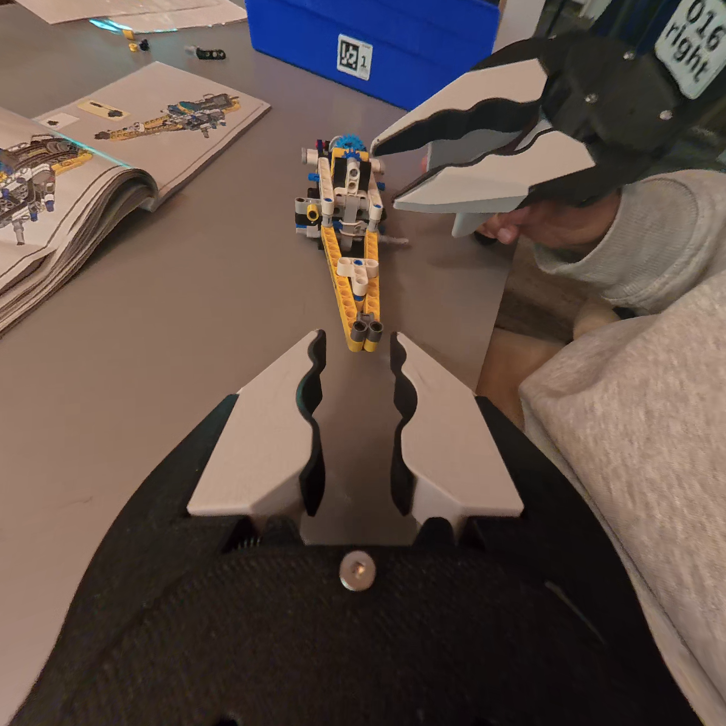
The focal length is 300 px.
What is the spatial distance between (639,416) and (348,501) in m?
0.140

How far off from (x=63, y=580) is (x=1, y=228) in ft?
0.637

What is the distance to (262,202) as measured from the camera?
248mm

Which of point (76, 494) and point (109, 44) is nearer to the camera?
point (76, 494)

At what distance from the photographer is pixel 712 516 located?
10.7 cm

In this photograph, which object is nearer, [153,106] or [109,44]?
[153,106]

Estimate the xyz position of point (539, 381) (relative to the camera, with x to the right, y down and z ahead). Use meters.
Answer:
(0.117, 0.012, 0.202)

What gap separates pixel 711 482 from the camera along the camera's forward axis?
11.0 cm

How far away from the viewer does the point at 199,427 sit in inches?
3.22

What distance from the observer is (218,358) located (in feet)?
0.582

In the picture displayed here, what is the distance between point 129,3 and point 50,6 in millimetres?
84

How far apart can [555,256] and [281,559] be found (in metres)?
0.300

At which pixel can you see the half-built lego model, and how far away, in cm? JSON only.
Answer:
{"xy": [353, 220], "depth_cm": 20.3}

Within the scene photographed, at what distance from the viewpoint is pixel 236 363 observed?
0.178 metres

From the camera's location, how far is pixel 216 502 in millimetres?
64

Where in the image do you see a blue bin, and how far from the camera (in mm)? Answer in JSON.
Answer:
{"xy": [373, 39], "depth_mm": 327}

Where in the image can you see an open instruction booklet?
(118, 157)

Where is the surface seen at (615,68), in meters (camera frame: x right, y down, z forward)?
(0.135, -0.157, 0.162)

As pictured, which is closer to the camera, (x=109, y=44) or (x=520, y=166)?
(x=520, y=166)

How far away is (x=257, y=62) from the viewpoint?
1.183ft
